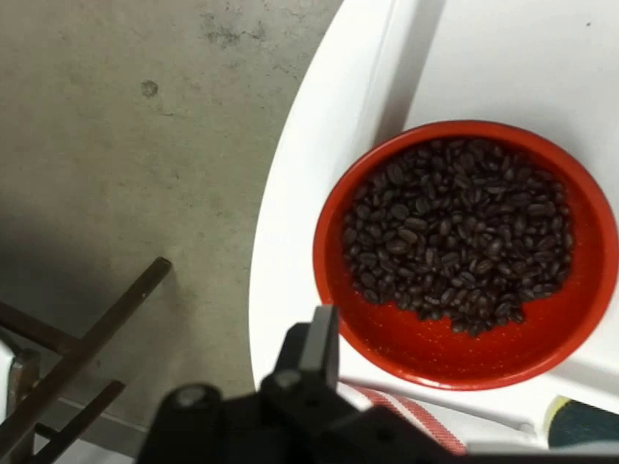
### If this photo were printed on thin paper and viewed from the back against a light, which side would the dark green sponge be on, left or right?
left

### Which side edge, right or left, would the red bowl seen at (x=457, y=357) leave the frame through if it took the longest horizontal path out?
left

### On which side should I place a label so it sits over the dark green sponge, right or left?
right

### To drag the red bowl seen at (x=457, y=357) toward the middle of the image, which side of it do you hold, left or right?
left

